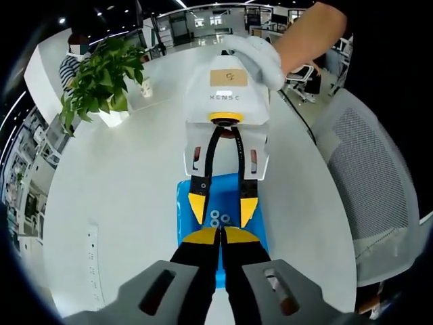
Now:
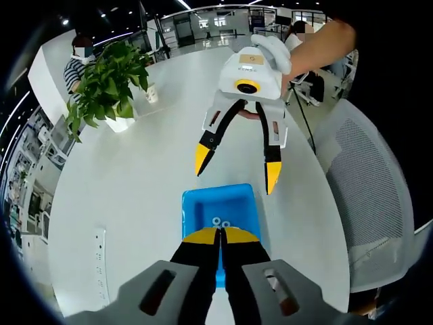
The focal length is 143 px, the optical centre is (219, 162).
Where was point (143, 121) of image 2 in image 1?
[137, 115]
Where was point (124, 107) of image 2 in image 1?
[118, 100]
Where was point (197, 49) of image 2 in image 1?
[192, 47]
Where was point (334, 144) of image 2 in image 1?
[334, 134]
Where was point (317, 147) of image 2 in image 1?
[316, 138]
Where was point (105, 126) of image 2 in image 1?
[99, 121]
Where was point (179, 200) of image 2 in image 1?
[174, 193]
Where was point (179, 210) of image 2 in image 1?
[174, 202]
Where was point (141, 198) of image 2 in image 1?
[135, 192]
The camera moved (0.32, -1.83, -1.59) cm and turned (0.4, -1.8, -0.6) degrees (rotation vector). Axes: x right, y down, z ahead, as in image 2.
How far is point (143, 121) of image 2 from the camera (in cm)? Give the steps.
In image 1: (137, 115)
Lens distortion: too large to triangulate
Depth ≈ 48.7 cm
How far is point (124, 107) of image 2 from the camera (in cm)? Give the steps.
In image 1: (118, 100)
Lens distortion: too large to triangulate
Depth ≈ 36.6 cm
